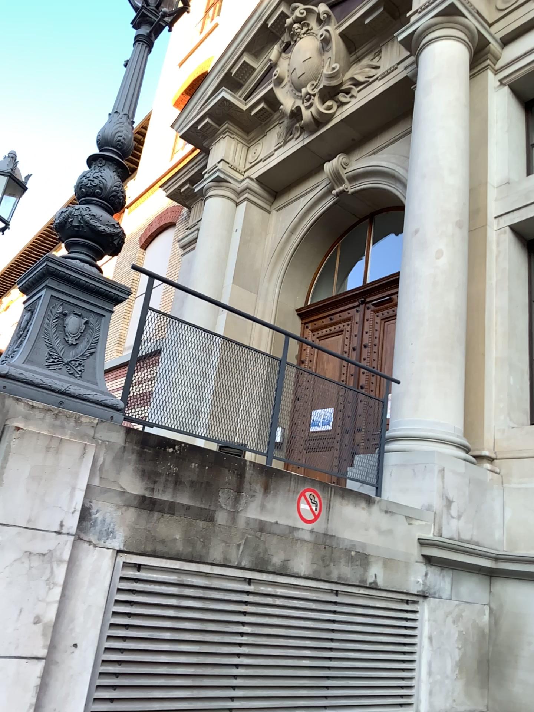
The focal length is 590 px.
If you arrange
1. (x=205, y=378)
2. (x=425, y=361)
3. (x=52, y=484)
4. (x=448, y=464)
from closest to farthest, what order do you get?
(x=52, y=484), (x=205, y=378), (x=448, y=464), (x=425, y=361)

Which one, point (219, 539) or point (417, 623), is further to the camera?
point (417, 623)

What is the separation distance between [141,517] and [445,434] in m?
2.69

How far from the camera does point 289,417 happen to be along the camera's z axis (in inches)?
157

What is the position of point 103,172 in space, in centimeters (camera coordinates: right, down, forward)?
(-90, -98, 328)

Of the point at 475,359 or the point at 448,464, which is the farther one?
the point at 475,359

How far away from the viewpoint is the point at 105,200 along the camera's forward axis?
3256 mm

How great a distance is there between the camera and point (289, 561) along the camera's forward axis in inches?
130

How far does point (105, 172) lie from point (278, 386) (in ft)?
5.67

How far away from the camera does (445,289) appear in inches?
196

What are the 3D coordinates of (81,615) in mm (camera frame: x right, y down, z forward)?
(-784, 1125, 2498)

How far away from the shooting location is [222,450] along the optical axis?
3088mm

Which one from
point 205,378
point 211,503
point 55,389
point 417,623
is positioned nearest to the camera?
point 55,389

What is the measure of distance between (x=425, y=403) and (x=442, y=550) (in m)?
1.16

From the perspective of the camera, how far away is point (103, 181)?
3260 millimetres

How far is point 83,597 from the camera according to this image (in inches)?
99.1

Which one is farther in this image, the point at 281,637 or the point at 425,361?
the point at 425,361

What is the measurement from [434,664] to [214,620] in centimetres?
181

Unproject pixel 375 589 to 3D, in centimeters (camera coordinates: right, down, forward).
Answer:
(68, 151, 370)

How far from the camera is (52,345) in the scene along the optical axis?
288cm

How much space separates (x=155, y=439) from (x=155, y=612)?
0.79m

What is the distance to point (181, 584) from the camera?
287 cm

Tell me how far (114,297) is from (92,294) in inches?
4.8
